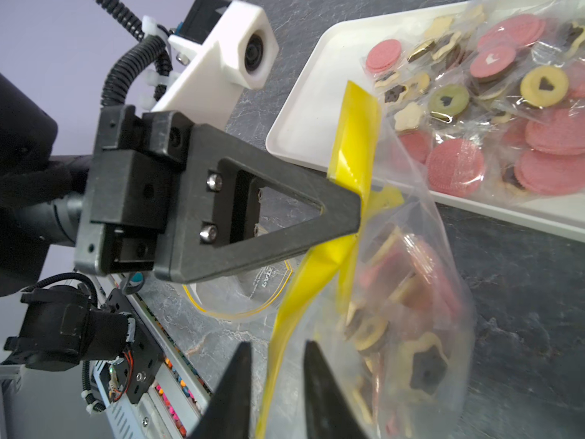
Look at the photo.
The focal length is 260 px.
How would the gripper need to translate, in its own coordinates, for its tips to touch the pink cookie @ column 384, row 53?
14.2 cm right, 10.9 cm up and 33.1 cm forward.
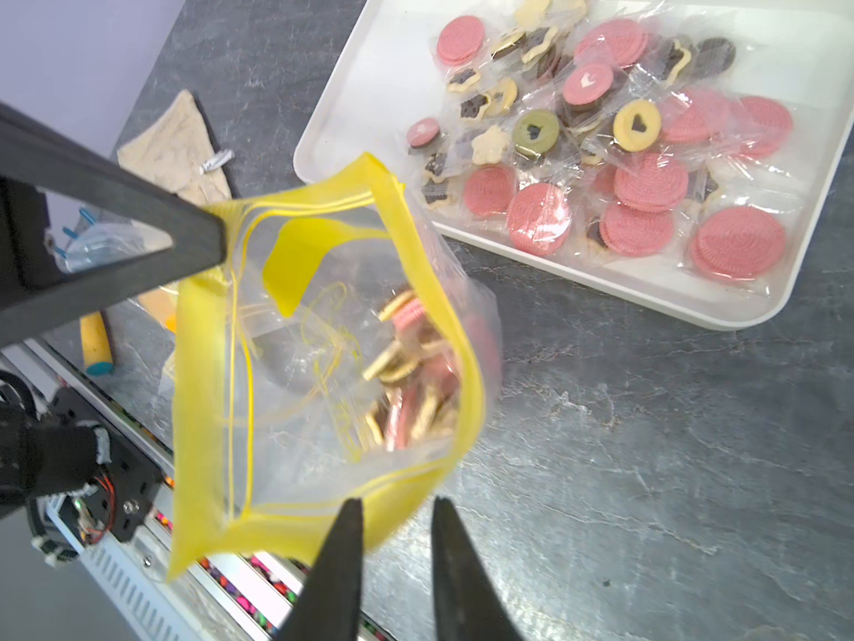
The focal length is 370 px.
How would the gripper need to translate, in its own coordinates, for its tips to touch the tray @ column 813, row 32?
28.4 cm right, 13.3 cm up and 24.4 cm forward.
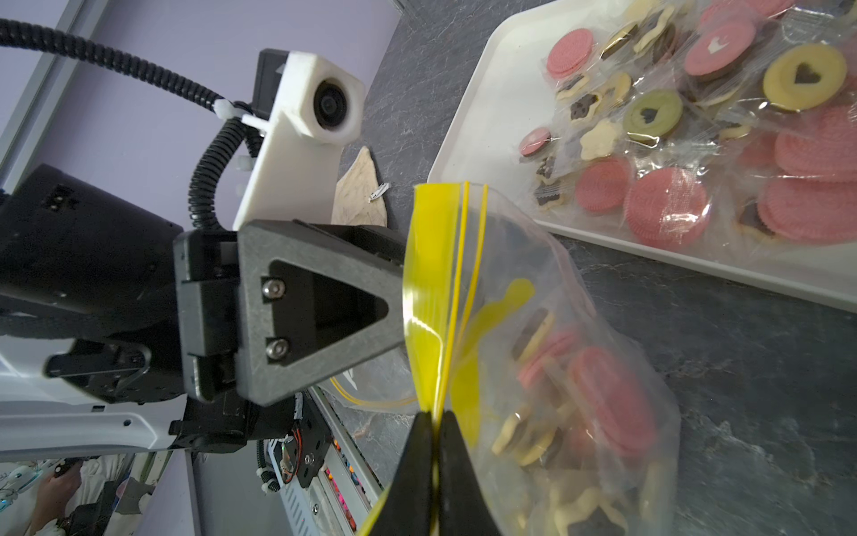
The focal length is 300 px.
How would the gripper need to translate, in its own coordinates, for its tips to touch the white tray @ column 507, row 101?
8.5 cm right, 8.6 cm up and 32.2 cm forward.
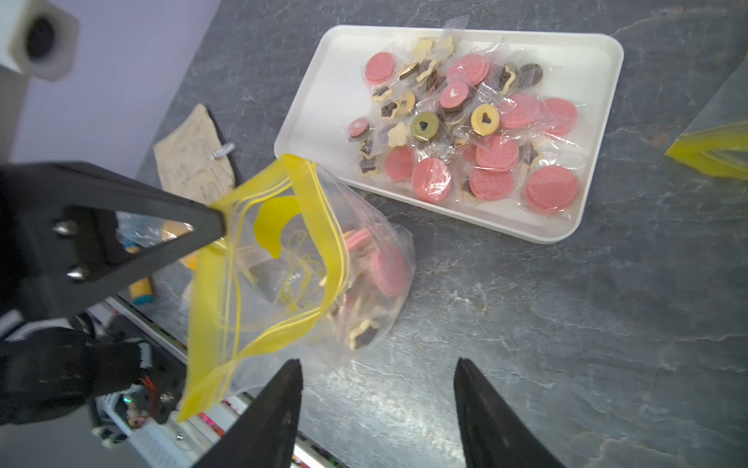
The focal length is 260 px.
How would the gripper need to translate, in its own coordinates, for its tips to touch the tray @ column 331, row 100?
7.2 cm left, 7.1 cm up and 37.9 cm forward.
